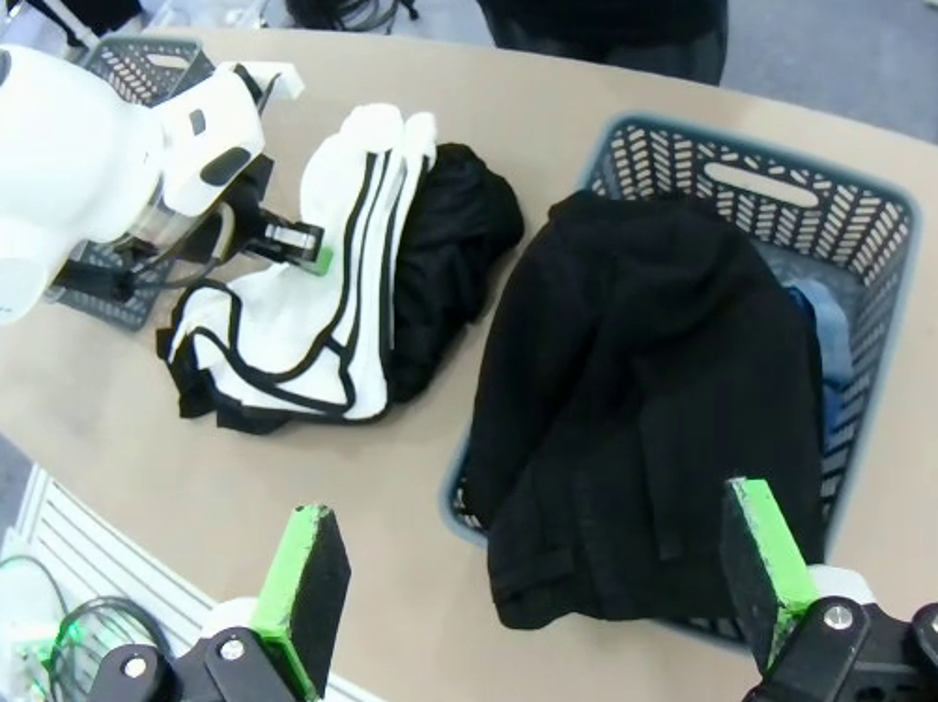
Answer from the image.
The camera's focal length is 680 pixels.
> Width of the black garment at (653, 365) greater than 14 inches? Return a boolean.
False
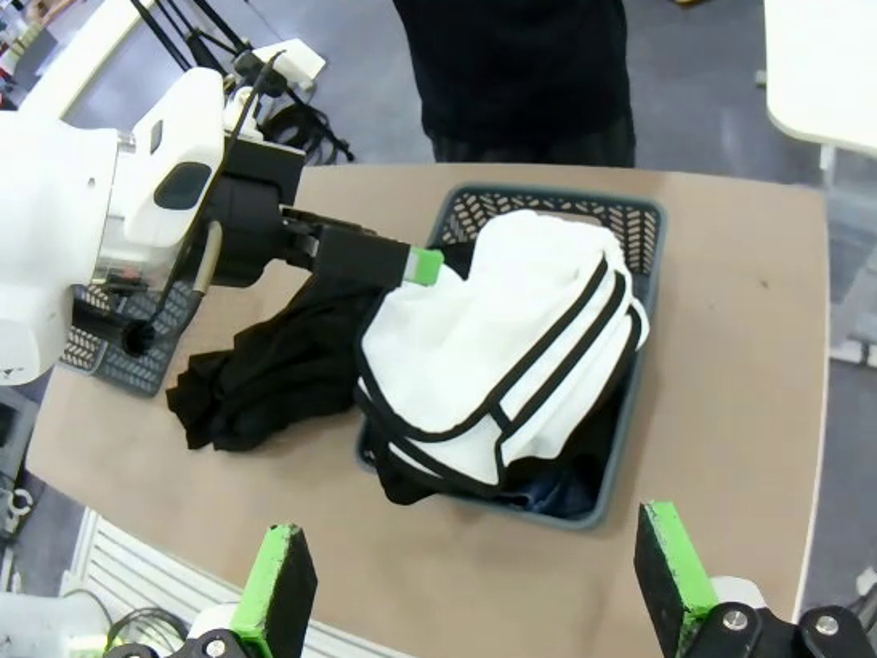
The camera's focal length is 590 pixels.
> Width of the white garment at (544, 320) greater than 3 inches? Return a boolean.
True
